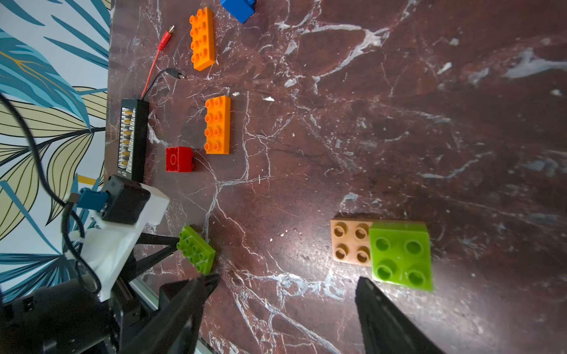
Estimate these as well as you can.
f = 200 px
Is the small lime green lego brick near (400, 252) rightward of where the gripper currently is?

Yep

In the direction the gripper is pointing, how far off is the small lime green lego brick near (400, 252) in cm?

About 2.5 centimetres

